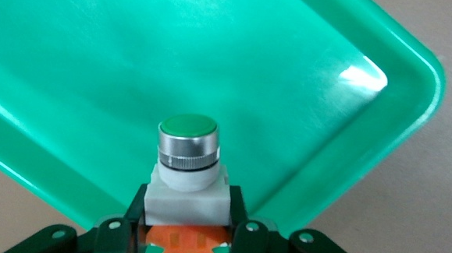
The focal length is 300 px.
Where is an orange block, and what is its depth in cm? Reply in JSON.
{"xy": [183, 247], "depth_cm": 13.1}
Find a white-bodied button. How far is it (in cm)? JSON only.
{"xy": [188, 178], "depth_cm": 12.8}
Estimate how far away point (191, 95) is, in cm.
21.9
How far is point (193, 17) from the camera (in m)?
0.20
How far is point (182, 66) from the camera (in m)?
0.21
